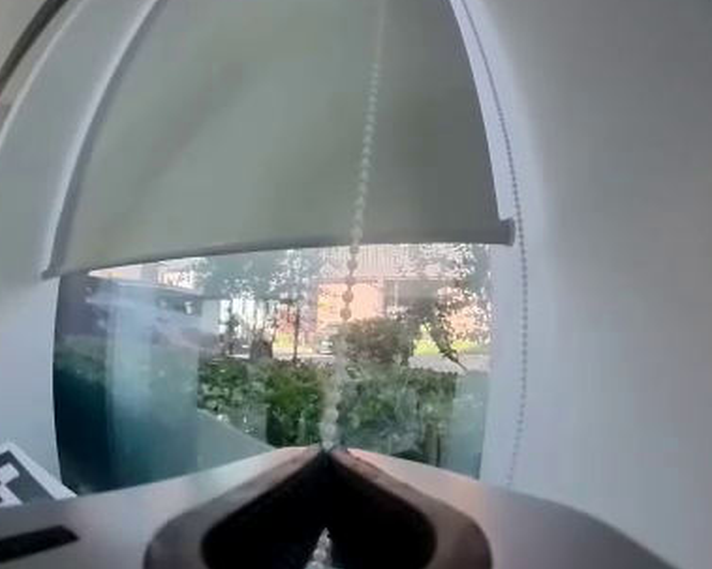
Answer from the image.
> Is point x=106, y=126 in excess of 27 centimetres from the lens? Yes or no?
Yes
> How much more distant from the viewpoint is point x=158, y=64 than point x=301, y=462? A rough figure will do.
Around 31 centimetres
> Find the real distance, not the image one, between point x=106, y=126 and point x=171, y=72. A rough figure will do.
Around 18 centimetres
> What's the z-distance of point x=397, y=509 from the camera? A rough figure will do.
Around 7 centimetres
> Find the distance between point x=94, y=151 and the camera. A rough figure will do.
Around 40 centimetres
> between point x=171, y=511 and point x=171, y=72 which is further from camera
Point x=171, y=72
> What's the straight distance from point x=94, y=151 over to point x=301, y=462? A rough figure will do.
Around 67 centimetres
